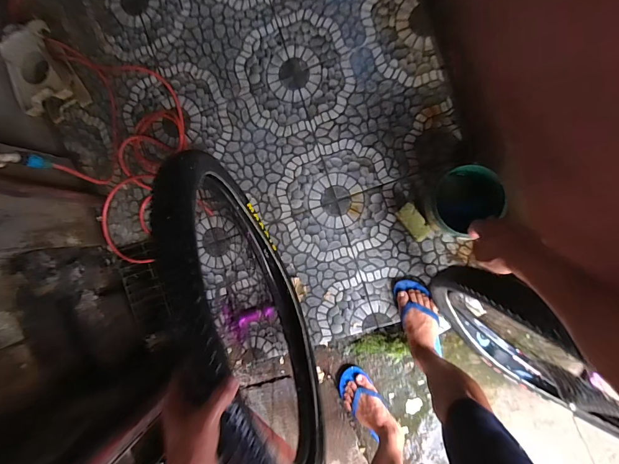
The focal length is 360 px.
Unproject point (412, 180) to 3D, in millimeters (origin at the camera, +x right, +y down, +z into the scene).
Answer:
(297, -147, 1051)

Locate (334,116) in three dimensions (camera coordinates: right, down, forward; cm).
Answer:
(7.5, -33.9, 107.4)

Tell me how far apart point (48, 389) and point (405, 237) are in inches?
41.35

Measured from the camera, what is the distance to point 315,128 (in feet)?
3.561

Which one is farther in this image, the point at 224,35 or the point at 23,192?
the point at 224,35

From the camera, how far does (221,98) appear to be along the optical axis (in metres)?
1.114

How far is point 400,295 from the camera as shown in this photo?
3.382ft

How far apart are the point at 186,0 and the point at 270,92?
0.383 metres

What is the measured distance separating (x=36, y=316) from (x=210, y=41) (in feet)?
2.984

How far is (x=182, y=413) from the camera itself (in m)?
0.398

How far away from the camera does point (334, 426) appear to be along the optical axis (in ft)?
3.643

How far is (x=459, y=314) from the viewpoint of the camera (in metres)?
1.042

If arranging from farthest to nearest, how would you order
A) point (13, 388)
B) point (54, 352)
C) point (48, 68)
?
point (48, 68) > point (54, 352) > point (13, 388)

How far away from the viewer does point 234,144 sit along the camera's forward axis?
1.115 metres

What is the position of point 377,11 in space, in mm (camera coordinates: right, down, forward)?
(193, -627, 1052)

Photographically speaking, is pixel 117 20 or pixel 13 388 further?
pixel 117 20

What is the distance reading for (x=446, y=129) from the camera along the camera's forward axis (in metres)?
1.038

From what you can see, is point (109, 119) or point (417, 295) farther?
point (109, 119)

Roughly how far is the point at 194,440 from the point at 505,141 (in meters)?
0.862

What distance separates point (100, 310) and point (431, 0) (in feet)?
4.306

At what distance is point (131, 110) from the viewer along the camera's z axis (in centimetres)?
115.0

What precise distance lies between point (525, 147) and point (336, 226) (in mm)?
515

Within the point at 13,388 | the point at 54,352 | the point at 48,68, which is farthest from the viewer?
the point at 48,68
